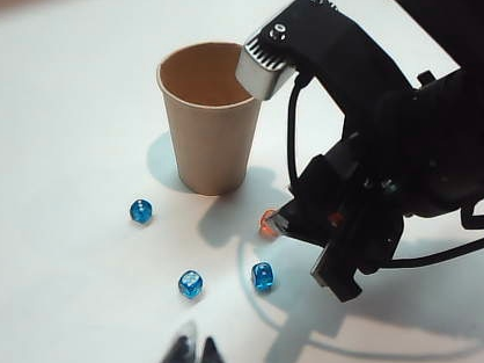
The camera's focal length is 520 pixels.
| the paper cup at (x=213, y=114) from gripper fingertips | 23.4 centimetres. |
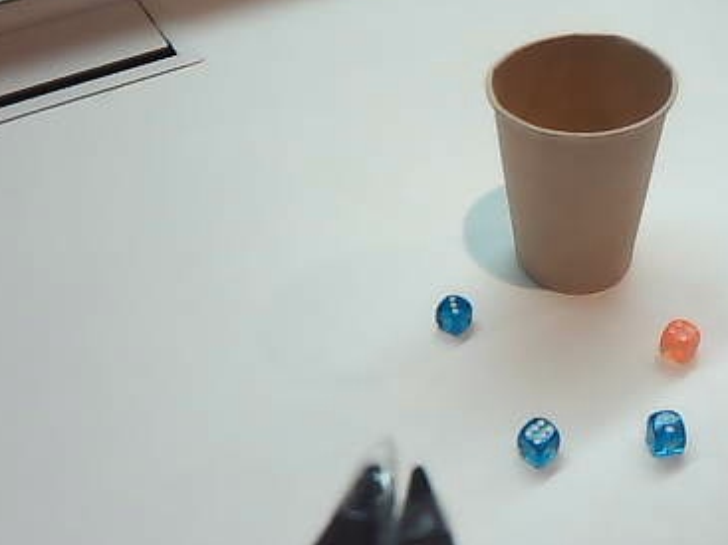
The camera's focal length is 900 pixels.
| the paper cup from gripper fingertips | 30.8 centimetres. |
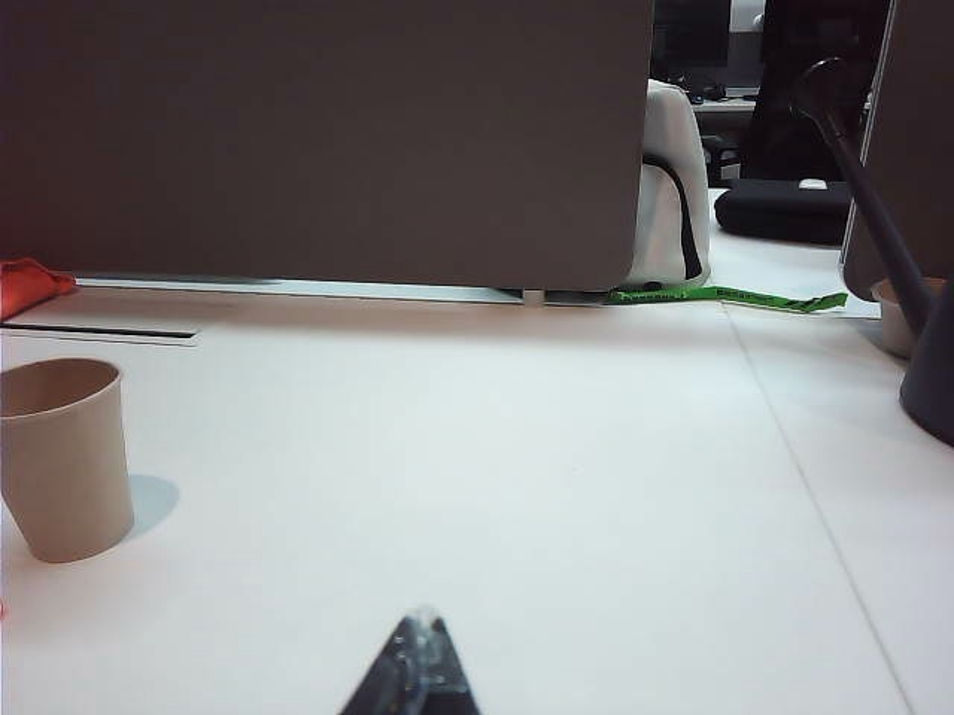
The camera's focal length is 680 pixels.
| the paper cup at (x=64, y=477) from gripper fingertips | 32.2 centimetres. |
